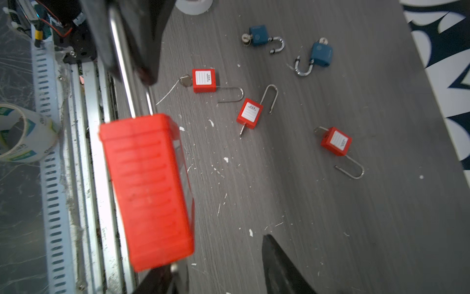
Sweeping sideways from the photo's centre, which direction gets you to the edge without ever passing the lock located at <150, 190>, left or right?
right
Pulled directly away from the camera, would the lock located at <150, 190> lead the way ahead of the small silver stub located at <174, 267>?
no
